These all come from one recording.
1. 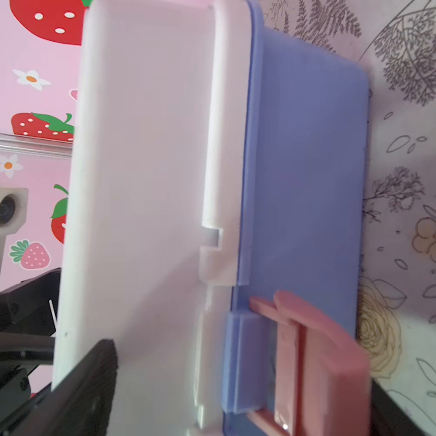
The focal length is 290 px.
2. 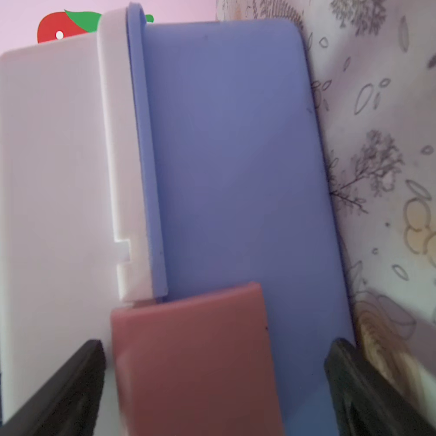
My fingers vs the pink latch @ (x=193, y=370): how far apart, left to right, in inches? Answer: Best guess: 0.3 inches to the left.
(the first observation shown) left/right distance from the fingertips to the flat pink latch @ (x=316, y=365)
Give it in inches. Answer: About 0.9 inches to the right.
